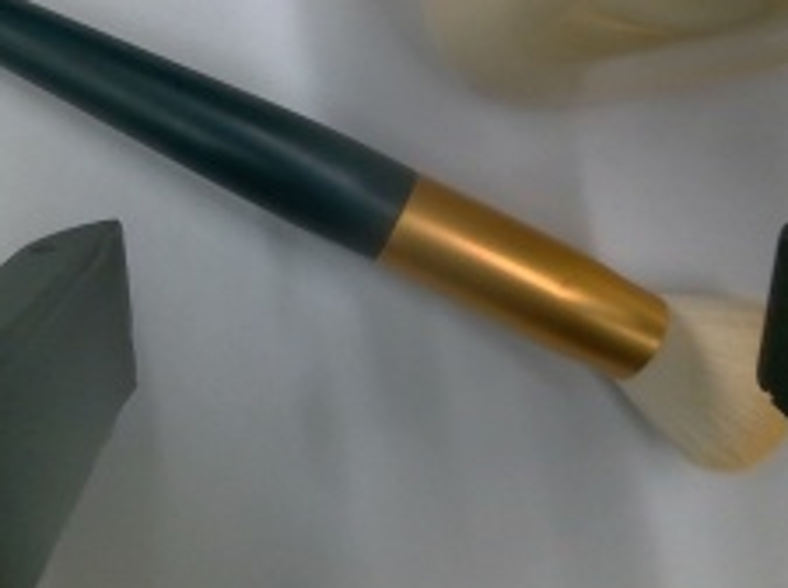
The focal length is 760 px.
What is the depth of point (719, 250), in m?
0.144
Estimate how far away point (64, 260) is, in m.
0.084
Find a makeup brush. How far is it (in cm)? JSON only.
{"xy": [674, 344], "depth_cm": 12.0}
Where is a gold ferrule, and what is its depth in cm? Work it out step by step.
Position in the image: (464, 250)
Edges: (399, 217), (656, 345)
Size in pixels = √((656 − 399)² + (345 − 217)²) = 287 px
Physical size ≈ 4.5 cm
Distance from the camera = focal length × physical size / size in pixels = 760 × 4.5 / 287 = 11.9 cm
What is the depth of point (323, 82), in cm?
13.5
